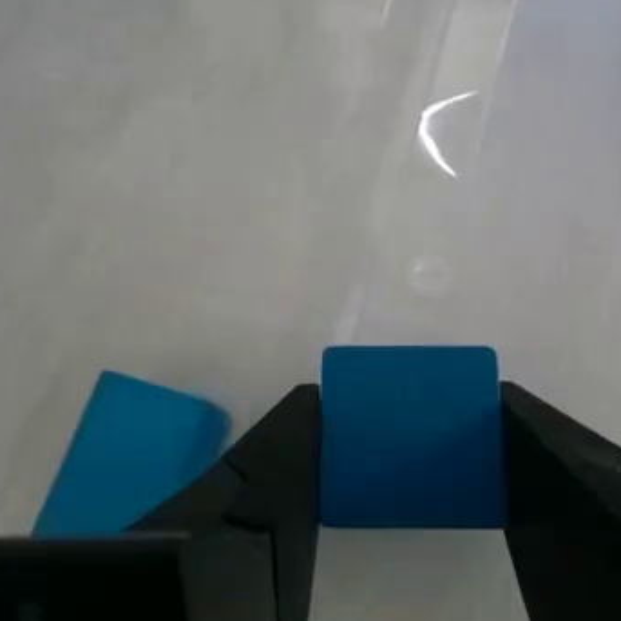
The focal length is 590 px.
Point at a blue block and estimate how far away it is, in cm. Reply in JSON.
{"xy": [411, 413], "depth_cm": 9.5}
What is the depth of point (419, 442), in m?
0.09
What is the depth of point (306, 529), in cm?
8.2
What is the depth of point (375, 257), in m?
0.13
